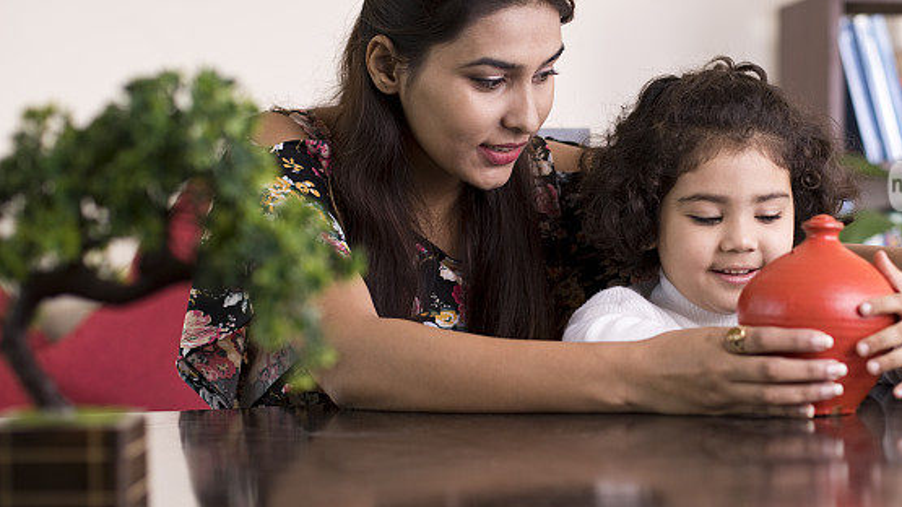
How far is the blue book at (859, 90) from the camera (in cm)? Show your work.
Endpoints: (840, 20), (877, 164)
Real span ≈ 37.0 cm
Span in the image = √((877 − 840)² + (164 − 20)²) = 149 px
Focal length ≈ 1260 px
Depth = focal length × real span ÷ span in the image = 1260 × 37.0 ÷ 149 = 312.9 cm
